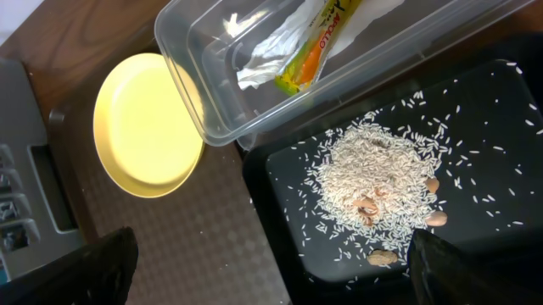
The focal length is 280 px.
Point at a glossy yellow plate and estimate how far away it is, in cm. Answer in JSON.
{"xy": [148, 140], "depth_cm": 37.3}
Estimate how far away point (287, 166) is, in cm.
30.6
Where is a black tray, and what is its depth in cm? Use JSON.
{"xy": [490, 83], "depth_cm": 23.4}
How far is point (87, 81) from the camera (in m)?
0.405
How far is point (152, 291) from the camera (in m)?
0.387
